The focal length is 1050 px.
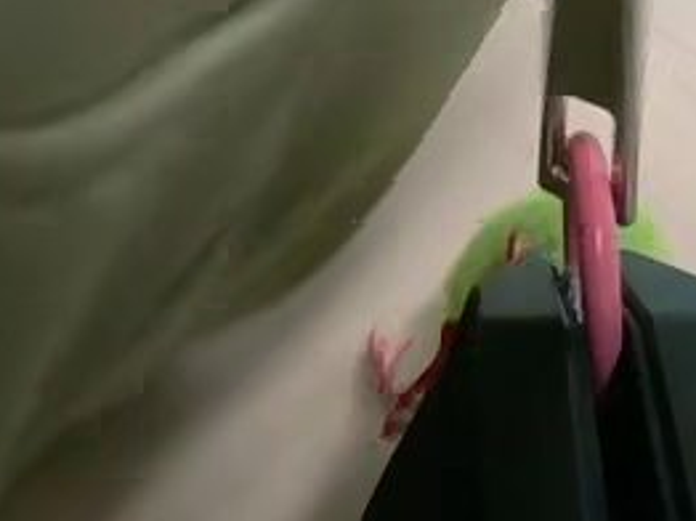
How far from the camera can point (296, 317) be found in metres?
0.16

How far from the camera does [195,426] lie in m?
0.14

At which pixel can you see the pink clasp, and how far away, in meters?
[591,208], 0.081 meters

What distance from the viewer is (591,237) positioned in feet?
0.26

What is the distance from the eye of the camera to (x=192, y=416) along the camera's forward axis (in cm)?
14.2

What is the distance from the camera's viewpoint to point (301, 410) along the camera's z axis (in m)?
0.15

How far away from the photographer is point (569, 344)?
0.245 ft

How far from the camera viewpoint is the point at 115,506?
0.13 meters

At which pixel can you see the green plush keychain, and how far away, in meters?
(506, 232), 0.182 meters

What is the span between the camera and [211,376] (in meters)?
0.15
